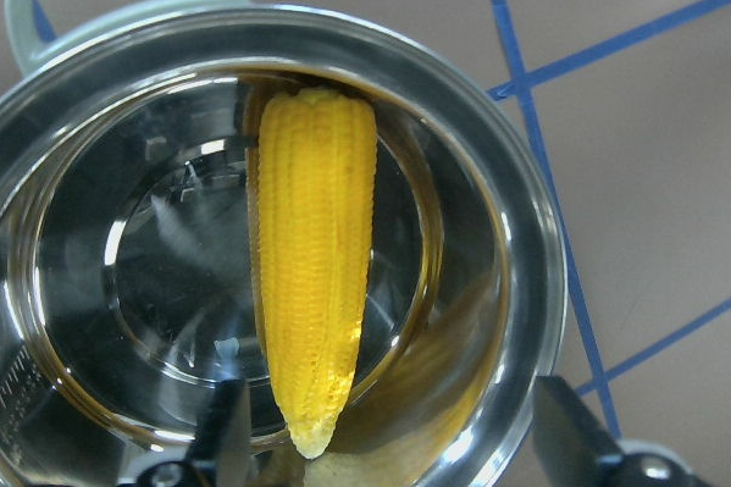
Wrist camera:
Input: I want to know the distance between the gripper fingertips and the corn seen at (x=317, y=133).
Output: Approximately 4.1 in.
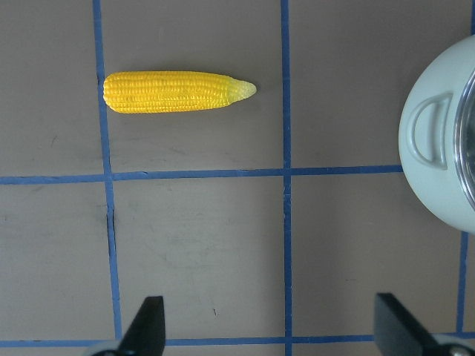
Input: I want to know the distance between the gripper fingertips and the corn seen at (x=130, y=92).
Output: Approximately 12.8 in.
